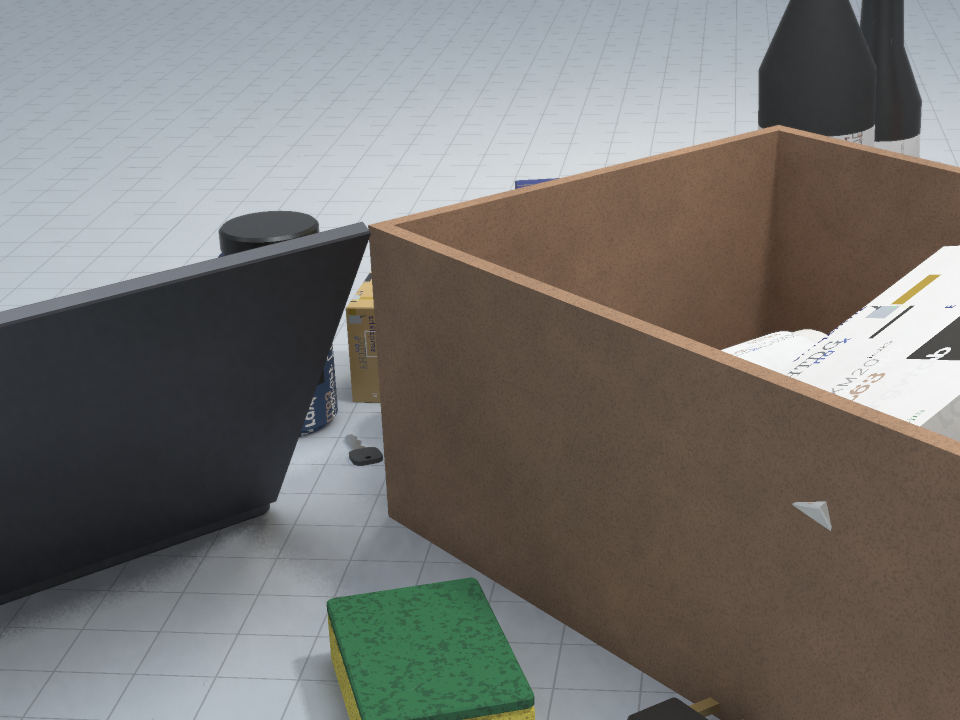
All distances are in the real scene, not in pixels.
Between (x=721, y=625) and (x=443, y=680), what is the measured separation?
0.123 meters

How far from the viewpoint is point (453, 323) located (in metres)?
0.888

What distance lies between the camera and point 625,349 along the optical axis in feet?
2.554

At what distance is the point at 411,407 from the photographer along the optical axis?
37.14 inches

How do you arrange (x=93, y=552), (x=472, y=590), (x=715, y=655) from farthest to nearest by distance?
(x=93, y=552) → (x=472, y=590) → (x=715, y=655)

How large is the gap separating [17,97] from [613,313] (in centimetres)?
143.9

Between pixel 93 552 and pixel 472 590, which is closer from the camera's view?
pixel 472 590

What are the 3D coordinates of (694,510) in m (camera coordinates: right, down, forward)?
(0.093, 0.065, 0.767)

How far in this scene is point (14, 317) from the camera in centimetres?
74.9

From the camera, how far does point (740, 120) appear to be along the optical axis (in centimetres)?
181.0

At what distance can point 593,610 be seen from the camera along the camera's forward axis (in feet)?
2.788

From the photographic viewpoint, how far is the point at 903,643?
0.681 meters

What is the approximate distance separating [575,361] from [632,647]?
138mm

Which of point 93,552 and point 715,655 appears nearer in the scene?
point 715,655

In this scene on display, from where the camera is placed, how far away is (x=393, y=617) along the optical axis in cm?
82.1

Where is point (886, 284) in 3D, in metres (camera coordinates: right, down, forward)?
(0.238, -0.044, 1.040)

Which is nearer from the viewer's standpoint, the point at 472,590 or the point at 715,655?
the point at 715,655

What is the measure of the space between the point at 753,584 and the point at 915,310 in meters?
0.172

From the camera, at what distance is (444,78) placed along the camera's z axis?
206.0 centimetres

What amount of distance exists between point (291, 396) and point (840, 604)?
1.096ft

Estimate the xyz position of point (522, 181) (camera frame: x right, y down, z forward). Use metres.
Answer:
(0.031, -0.132, 1.310)

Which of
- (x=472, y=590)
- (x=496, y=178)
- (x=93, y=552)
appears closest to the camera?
(x=472, y=590)

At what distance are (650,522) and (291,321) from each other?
0.205 metres
